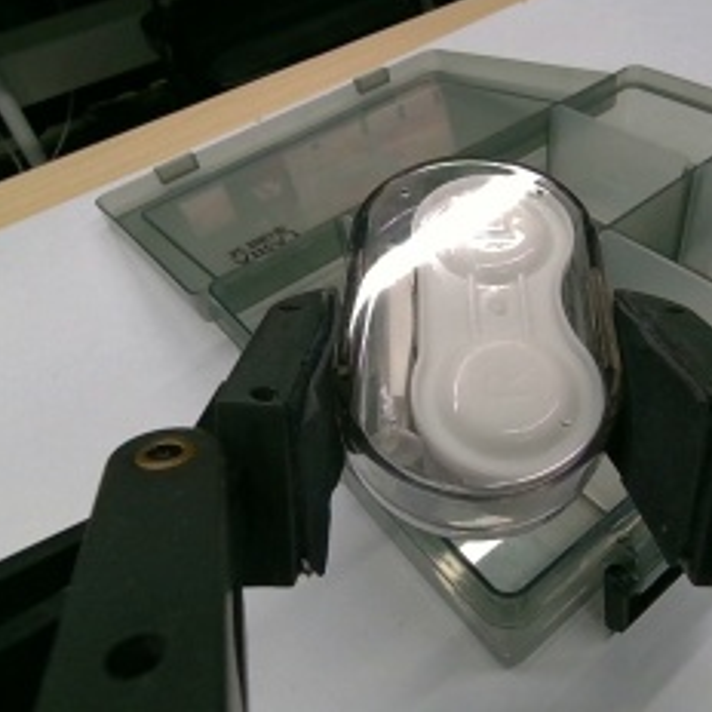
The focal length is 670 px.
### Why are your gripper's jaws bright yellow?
They aren't yellow; my gripper's jaws are black.

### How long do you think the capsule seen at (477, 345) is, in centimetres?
about 5.6 cm

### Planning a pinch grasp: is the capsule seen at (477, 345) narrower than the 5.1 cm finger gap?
yes

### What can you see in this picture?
My black gripper is holding a clear rounded case with a white figure-eight-shaped piece inside, above a translucent grey-green divided plastic box on a white surface.

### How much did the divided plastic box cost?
I can't tell what the box cost from a photo.

